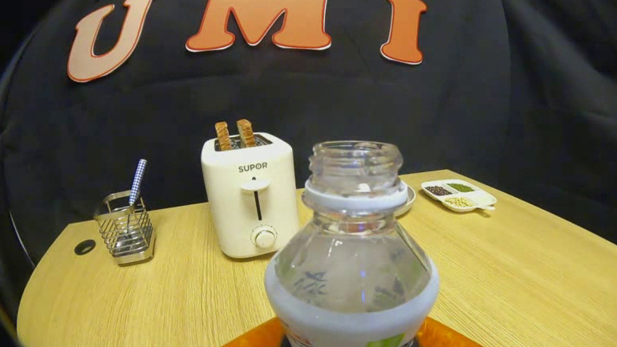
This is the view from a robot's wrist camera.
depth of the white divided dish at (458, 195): 50.3 cm
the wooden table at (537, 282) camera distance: 22.2 cm
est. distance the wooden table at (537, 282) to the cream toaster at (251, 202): 39.7 cm
